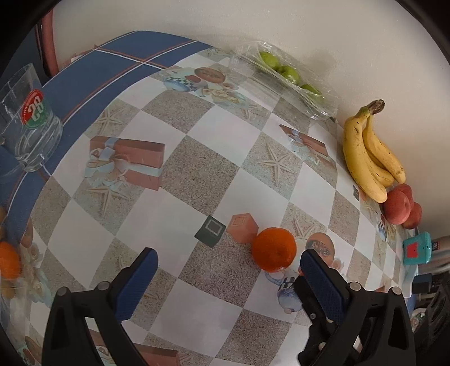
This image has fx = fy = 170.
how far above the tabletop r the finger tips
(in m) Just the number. 0.019
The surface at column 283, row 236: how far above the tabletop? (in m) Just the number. 0.030
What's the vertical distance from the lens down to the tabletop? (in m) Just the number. 0.149
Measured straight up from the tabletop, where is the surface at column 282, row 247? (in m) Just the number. 0.031
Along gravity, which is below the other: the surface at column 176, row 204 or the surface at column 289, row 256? surface at column 176, row 204
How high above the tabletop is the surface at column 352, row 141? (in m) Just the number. 0.035
